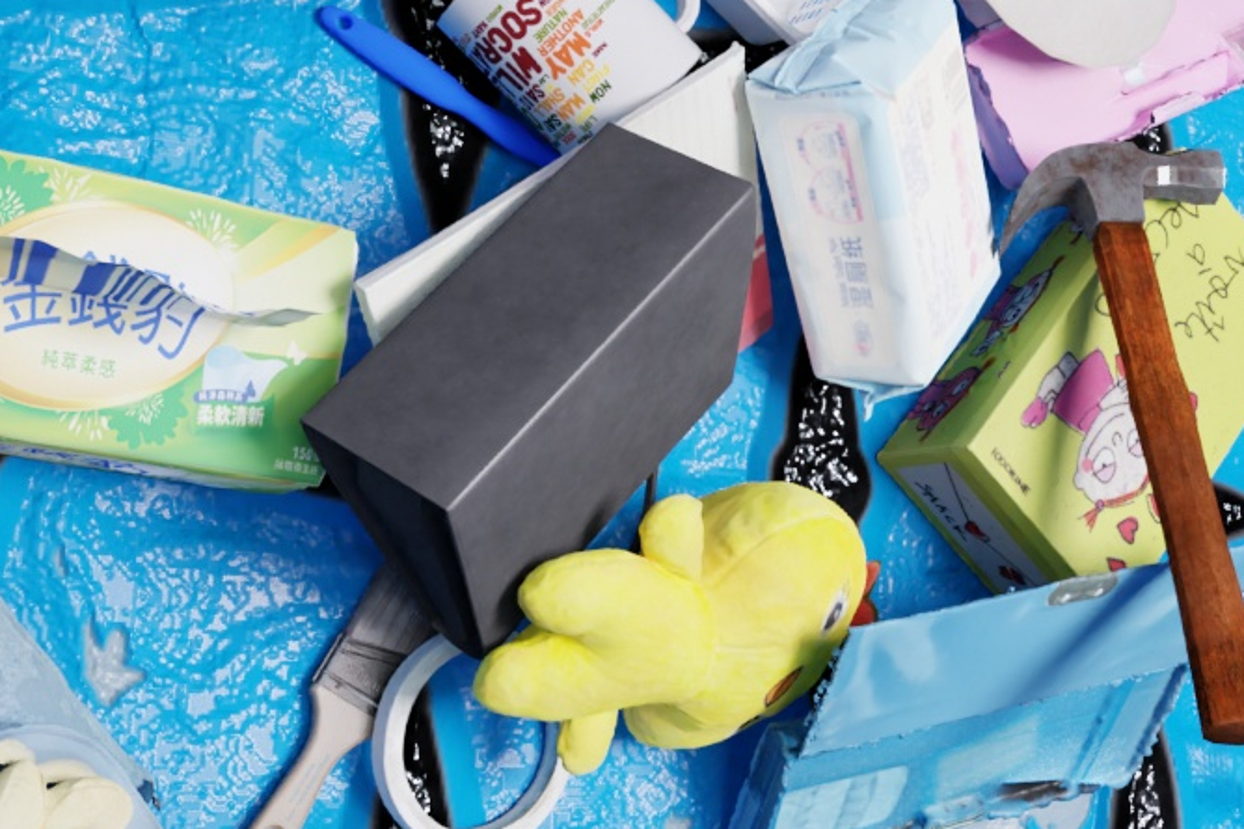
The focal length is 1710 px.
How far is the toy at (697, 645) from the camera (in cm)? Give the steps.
Edge pixels: (488, 709), (849, 516)
True size ≈ 16.9 cm
Size in the image = √((849 - 488)² + (709 - 516)²) = 409 px
Distance = focal length · true size / size in the image = 1710 · 16.9 / 409 = 70.7 cm
